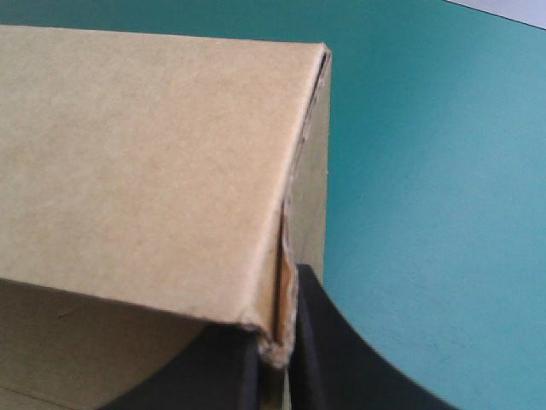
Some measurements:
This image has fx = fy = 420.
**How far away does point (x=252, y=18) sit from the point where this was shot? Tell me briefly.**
I'd say 446 mm.

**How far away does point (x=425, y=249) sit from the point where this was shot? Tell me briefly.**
I'd say 282 mm.

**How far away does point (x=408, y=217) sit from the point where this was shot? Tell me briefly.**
I'd say 296 mm.

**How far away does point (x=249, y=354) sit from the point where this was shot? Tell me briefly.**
I'd say 76 mm.

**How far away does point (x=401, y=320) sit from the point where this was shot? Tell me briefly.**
I'd say 258 mm.

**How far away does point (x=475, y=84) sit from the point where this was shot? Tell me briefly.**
I'd say 357 mm.

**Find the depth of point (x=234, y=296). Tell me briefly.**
About 83 mm.

